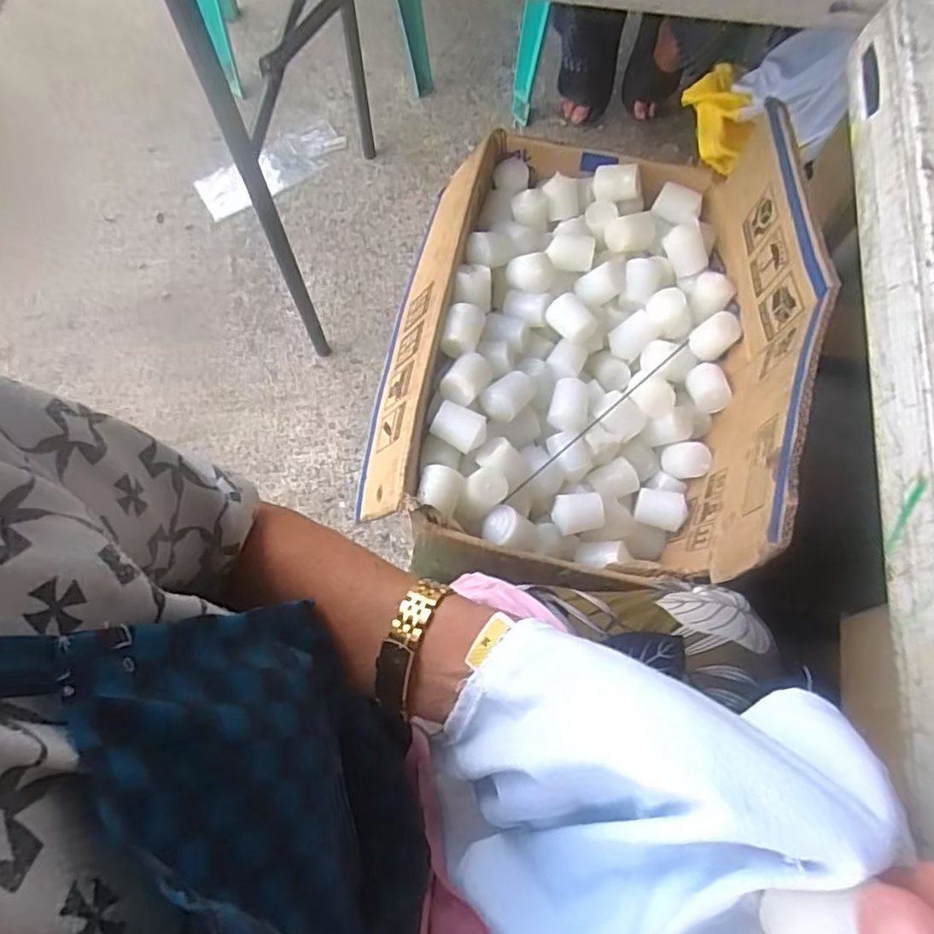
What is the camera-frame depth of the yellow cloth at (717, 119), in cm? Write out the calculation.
Edge pixels: (698, 79), (729, 174)
Actual span parallel to the image plane: about 15.5 cm
Span in pixels = sqrt((729 - 698)^2 + (174 - 79)^2) = 100 px
Focal length: about 610 px
Distance from the camera = focal length * actual span / span in pixels = 610 * 15.5 / 100 = 94.5 cm
